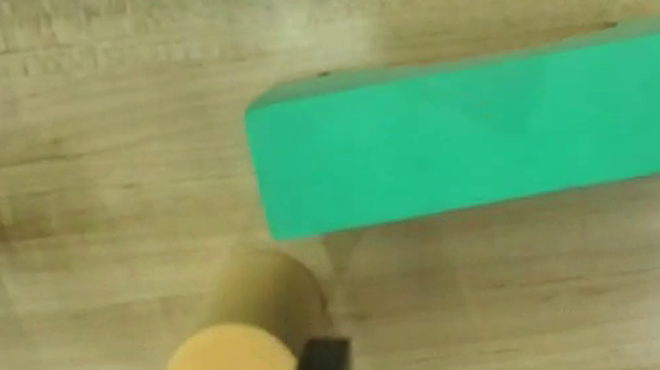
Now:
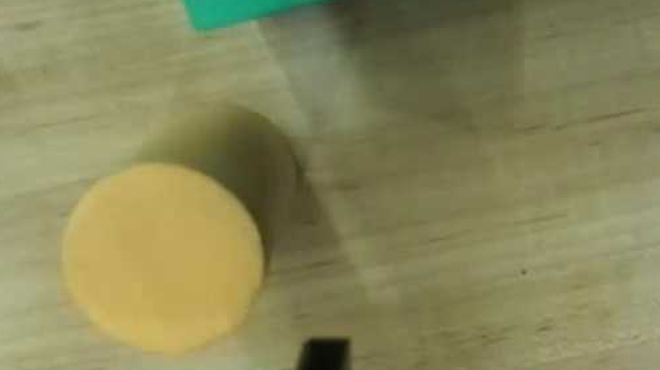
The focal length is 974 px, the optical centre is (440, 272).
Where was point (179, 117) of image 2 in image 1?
[238, 259]
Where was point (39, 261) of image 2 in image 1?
[119, 355]
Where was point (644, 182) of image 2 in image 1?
[581, 330]
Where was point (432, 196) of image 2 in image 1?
[421, 329]
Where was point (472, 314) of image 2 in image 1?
out of view
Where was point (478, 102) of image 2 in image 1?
[462, 263]
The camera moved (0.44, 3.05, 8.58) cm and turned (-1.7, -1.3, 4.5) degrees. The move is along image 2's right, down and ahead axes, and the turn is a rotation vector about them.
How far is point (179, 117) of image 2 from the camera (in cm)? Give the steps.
Match in image 1: (238, 259)
Lens distortion: small
With the camera's turn undone = (238, 259) rotated by (1.7, 1.3, -4.5) degrees = (259, 245)
Parallax in y = 245 - 117 = 128 px
Pixels from centre = 245 - 272 = -27 px
Depth = (focal length * move down - pixels from centre * move ahead) / parallax = (974 * 3.05 - (-27) * 8.58) / 128 = (2970.7 - (-231.66)) / 128 = 3202.36 / 128 = 25.0 cm
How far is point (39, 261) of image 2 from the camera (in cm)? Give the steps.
Match in image 1: (119, 355)
Lens distortion: small
With the camera's turn undone = (119, 355) rotated by (1.7, 1.3, -4.5) degrees = (150, 349)
Parallax in x = 150 - 39 = 111 px
Pixels from centre = 150 - 440 = -290 px
Depth = (focal length * move right - pixels from centre * move ahead) / parallax = (974 * 0.44 - (-290) * 8.58) / 111 = (428.56 - (-2488.2)) / 111 = 2916.76 / 111 = 26.3 cm
